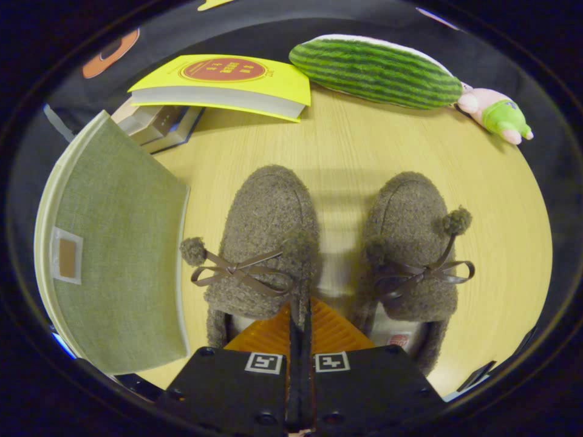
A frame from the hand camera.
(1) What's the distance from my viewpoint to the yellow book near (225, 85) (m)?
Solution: About 0.185 m.
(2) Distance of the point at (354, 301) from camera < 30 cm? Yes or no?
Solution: Yes.
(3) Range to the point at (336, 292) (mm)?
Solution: About 164 mm.
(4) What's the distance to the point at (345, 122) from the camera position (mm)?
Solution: About 244 mm.
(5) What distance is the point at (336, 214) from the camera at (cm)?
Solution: About 19.3 cm.
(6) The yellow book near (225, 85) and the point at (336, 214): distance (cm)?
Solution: About 23.6 cm.
